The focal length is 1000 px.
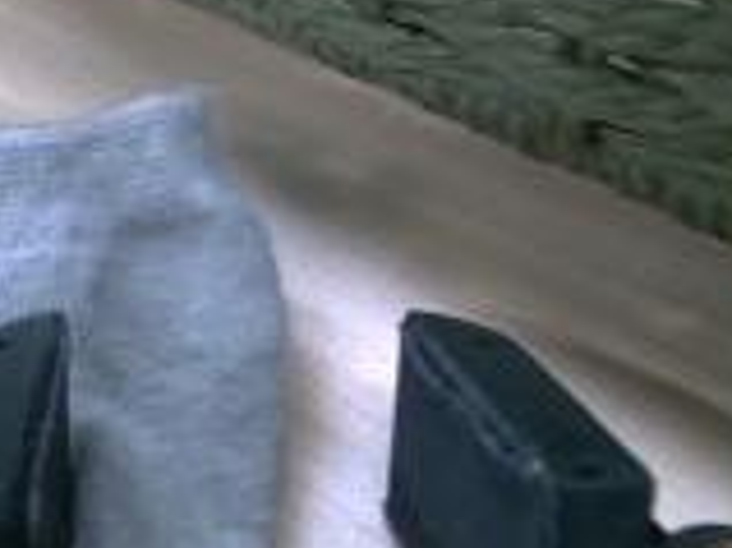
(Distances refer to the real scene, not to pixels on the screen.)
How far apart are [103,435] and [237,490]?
0.57 inches

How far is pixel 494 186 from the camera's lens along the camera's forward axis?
13.0 cm

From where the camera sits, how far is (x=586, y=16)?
0.359 feet

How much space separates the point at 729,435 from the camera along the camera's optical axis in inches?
4.38

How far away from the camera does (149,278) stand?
107 mm

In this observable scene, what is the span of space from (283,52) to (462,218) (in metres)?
0.039

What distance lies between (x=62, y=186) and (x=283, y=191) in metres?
0.031

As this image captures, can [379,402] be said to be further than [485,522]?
Yes

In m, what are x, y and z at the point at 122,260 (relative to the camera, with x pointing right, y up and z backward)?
(-0.027, 0.002, -0.109)

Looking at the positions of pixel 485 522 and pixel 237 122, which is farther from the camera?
pixel 237 122

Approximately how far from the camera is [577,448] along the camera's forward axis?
7.5 cm

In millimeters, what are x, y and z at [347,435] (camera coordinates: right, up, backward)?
(-2, -18, -115)

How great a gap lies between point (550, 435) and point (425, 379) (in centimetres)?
1.4

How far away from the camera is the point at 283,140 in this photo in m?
0.138

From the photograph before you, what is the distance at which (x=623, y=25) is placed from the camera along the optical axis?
0.107 m

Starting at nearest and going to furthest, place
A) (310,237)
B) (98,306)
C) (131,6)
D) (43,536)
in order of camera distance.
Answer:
(43,536) < (98,306) < (310,237) < (131,6)

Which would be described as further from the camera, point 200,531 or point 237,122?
point 237,122

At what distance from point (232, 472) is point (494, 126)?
58mm

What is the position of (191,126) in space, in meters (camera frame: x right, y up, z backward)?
(-0.021, 0.018, -0.119)

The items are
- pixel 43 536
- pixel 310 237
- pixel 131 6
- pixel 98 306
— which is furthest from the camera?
pixel 131 6

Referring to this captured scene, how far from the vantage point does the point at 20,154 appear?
11.9 centimetres

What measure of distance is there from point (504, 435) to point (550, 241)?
2.03 inches

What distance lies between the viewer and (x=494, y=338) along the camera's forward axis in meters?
0.093
